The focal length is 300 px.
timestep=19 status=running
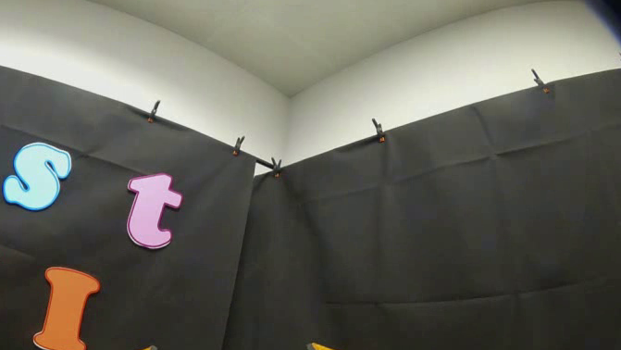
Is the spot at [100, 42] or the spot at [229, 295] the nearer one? the spot at [229, 295]
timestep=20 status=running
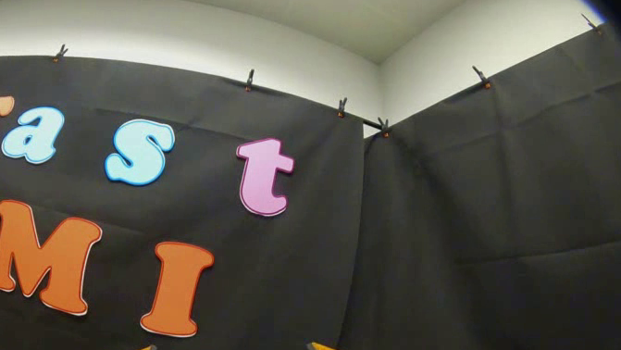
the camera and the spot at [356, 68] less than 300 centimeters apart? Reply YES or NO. YES
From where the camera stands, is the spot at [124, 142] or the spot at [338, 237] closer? the spot at [124, 142]
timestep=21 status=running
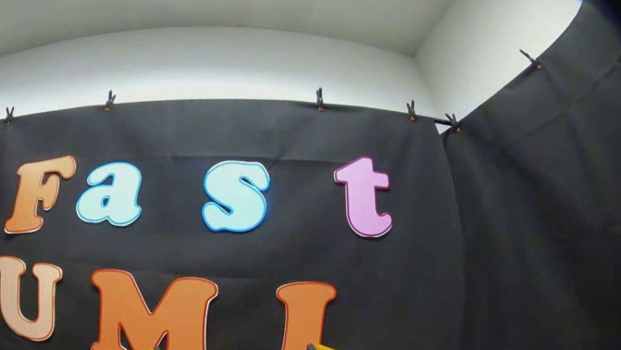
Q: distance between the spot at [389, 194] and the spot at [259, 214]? 36.6 centimeters
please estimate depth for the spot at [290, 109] 90.6 centimeters
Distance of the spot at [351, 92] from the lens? 177.0 centimeters
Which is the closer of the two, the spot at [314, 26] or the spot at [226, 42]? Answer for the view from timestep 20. the spot at [226, 42]
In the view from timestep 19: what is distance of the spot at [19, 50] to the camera 95.5 centimeters
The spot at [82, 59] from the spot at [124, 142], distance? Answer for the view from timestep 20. 43.5 centimeters
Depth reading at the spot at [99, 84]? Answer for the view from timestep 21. 132.0 centimeters
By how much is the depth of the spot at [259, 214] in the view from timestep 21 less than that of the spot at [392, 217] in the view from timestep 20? 13.1 centimeters
